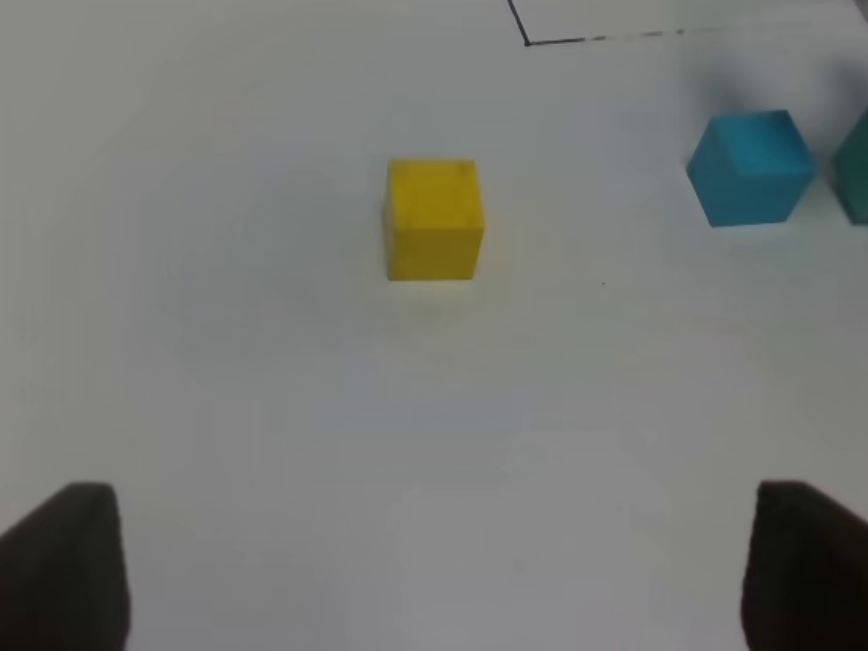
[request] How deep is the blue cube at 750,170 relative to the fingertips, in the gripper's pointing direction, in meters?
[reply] roughly 0.328 m
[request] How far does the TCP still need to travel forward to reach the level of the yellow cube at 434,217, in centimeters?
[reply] roughly 28.8 cm
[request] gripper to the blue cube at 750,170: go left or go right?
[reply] right
